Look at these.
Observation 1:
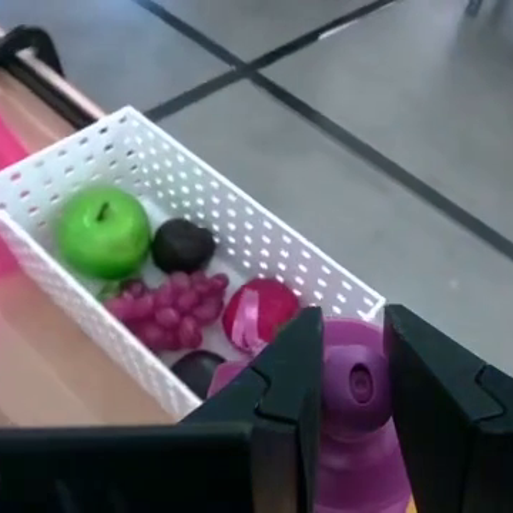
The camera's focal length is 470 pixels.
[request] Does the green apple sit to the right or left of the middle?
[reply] left
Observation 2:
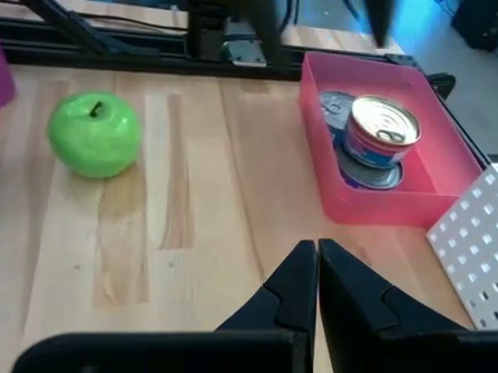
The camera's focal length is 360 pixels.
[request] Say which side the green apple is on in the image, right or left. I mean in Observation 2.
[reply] left
